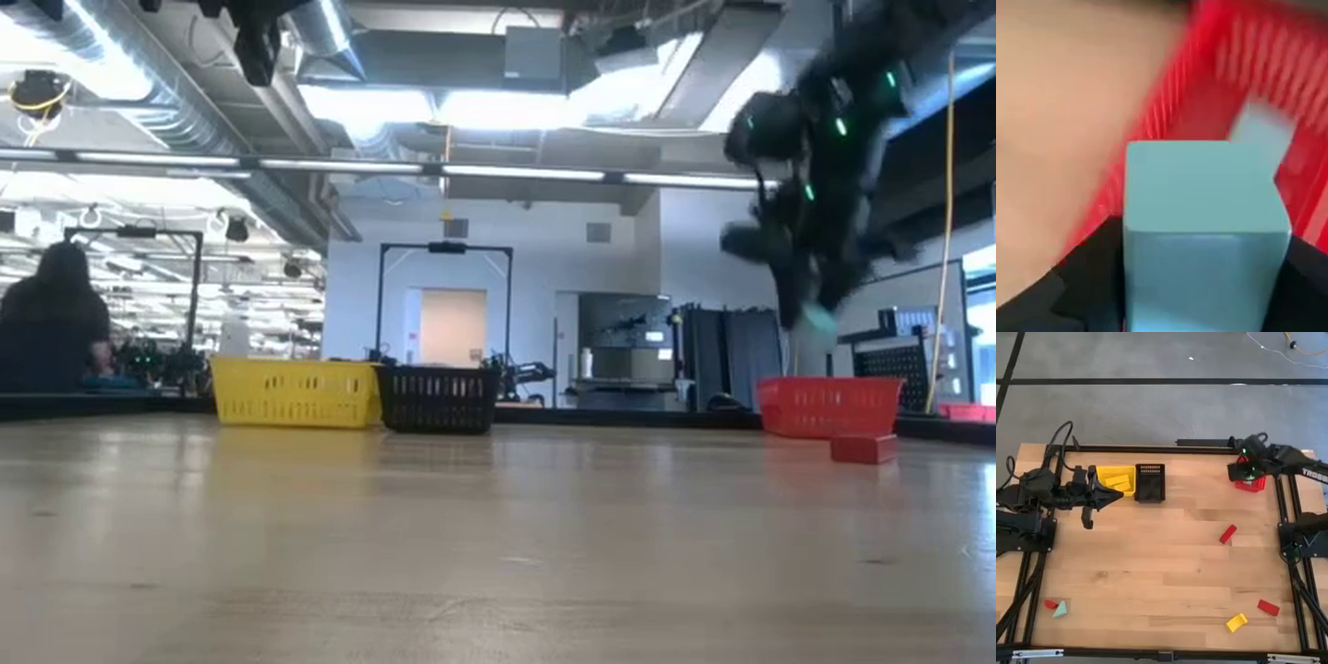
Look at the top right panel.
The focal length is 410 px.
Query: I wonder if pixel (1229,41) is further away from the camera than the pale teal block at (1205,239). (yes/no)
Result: Yes
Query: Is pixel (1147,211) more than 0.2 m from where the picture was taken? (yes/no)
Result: No
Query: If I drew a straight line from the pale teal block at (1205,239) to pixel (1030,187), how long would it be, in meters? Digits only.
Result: 0.158
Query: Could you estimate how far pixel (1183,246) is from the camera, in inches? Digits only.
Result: 3.0
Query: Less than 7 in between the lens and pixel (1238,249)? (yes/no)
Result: Yes
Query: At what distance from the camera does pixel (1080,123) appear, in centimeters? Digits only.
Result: 22.0
